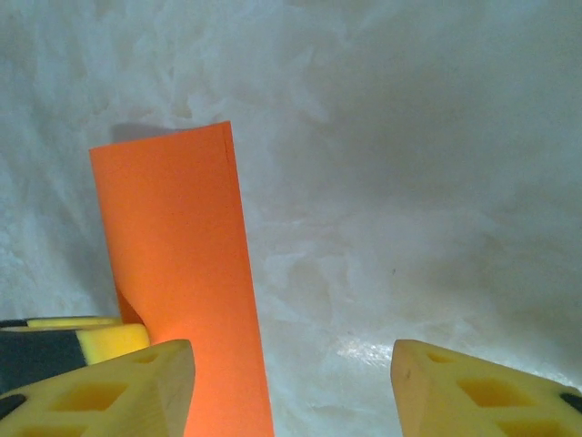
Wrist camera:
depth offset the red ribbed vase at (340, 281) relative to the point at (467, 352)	red ribbed vase not visible
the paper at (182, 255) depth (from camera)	7.1 in
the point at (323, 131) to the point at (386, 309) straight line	2.5 in
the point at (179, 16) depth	6.0 in
